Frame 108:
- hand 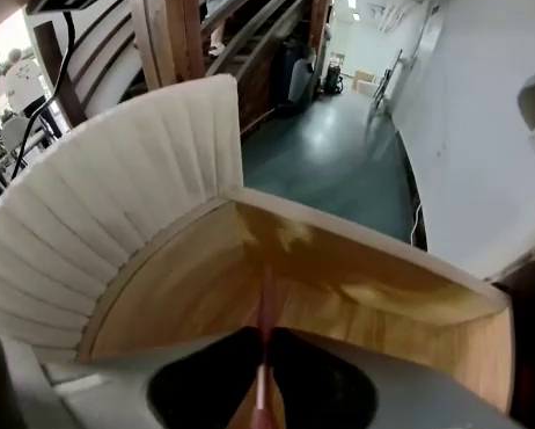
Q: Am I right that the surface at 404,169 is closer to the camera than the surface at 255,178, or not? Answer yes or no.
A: No.
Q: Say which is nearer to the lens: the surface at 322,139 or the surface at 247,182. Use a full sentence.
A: In the comparison between the surface at 322,139 and the surface at 247,182, the closer to the camera is the surface at 247,182.
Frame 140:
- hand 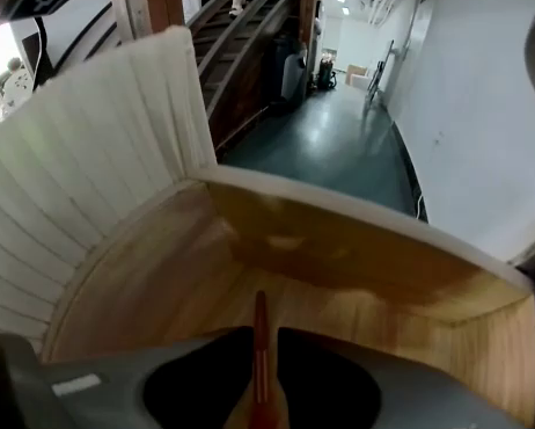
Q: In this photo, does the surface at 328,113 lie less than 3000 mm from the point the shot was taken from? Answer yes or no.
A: Yes.
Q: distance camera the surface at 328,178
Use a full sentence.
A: From the viewpoint of this photo, the surface at 328,178 is 1172 mm away.
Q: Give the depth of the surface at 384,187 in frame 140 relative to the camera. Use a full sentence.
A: Judging by eye, the surface at 384,187 in frame 140 is 1153 mm from the camera.
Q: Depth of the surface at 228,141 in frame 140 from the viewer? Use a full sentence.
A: The image puts the surface at 228,141 in frame 140 at a depth of 1236 mm.
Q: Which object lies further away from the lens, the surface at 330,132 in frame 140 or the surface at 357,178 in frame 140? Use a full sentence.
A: Of the surface at 330,132 in frame 140 and the surface at 357,178 in frame 140, the camera is farther from the surface at 330,132 in frame 140.
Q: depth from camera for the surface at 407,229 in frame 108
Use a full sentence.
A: The z-distance from the camera to the surface at 407,229 in frame 108 is 980 mm.
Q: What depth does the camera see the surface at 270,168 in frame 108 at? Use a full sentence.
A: The camera sees the surface at 270,168 in frame 108 at a depth of 1232 mm.
